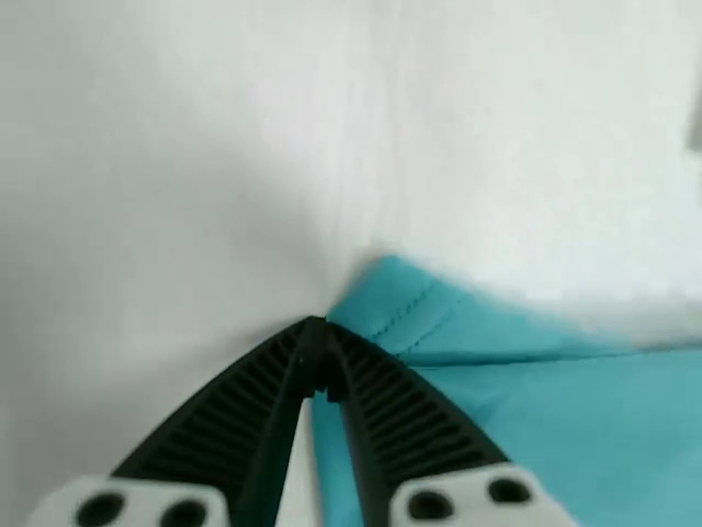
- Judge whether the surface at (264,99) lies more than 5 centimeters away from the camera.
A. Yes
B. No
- A
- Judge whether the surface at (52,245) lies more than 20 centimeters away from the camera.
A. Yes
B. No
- B
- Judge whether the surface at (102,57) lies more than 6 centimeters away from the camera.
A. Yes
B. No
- A
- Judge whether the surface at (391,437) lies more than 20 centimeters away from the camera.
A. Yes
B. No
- B
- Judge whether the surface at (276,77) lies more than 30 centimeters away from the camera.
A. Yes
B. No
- B
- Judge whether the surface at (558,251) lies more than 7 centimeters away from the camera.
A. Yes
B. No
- A
